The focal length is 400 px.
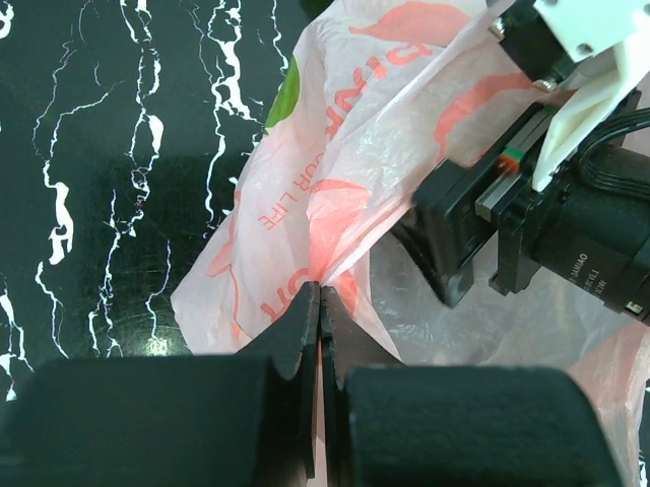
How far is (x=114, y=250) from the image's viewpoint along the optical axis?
0.811ft

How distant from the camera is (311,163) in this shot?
0.583 feet

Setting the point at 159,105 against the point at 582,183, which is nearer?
the point at 582,183

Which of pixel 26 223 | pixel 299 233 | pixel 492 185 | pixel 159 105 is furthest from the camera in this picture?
pixel 159 105

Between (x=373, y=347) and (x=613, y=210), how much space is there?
0.11 metres

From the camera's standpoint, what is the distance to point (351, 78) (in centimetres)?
17.6

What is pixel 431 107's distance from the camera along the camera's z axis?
0.16 meters

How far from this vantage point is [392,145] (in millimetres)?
161

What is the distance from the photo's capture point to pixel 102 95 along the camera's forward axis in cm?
26.4

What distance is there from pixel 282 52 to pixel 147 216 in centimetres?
15.5

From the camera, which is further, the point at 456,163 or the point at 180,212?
the point at 180,212

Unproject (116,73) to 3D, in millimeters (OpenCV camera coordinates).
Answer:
(-144, -119, 268)

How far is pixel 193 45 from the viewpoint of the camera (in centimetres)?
28.1

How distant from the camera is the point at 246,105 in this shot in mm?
280

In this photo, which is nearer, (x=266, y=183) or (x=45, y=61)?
(x=266, y=183)

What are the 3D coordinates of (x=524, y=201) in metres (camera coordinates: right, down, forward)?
(0.070, -0.016, 0.140)

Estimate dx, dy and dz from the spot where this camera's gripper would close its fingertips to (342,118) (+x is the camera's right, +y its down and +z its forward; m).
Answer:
(0.009, -0.076, 0.024)

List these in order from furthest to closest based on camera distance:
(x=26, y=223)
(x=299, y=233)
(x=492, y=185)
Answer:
(x=26, y=223), (x=299, y=233), (x=492, y=185)

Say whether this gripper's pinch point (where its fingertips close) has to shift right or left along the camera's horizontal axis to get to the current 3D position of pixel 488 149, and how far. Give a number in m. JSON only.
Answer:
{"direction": "right", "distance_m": 0.066}

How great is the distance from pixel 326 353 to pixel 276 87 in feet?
0.80

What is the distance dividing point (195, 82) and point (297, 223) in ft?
0.56

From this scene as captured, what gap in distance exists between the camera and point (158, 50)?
0.28 metres

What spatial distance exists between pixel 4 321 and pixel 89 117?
0.14m

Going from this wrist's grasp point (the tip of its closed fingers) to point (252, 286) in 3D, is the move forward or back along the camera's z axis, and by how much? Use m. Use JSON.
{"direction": "forward", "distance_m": 0.023}

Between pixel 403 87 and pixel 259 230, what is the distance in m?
0.09

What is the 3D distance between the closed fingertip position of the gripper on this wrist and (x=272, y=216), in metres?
0.05

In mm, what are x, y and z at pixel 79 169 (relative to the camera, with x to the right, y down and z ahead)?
(-159, -50, 253)
